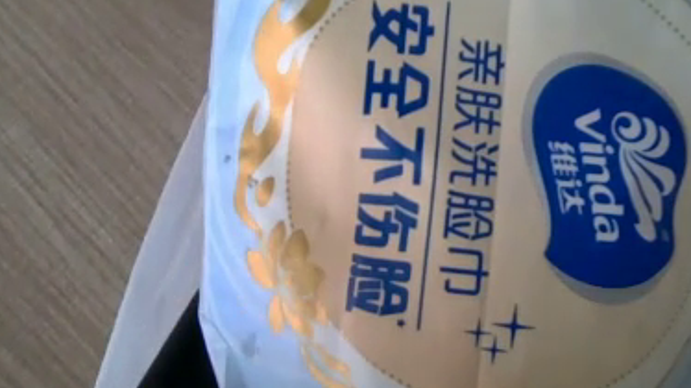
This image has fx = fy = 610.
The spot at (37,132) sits 24 cm from the camera.
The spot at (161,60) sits 25 cm from the camera.
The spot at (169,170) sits 24 cm from the camera.
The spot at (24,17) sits 25 cm from the camera.
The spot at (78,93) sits 24 cm from the camera.
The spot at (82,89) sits 24 cm from the camera.
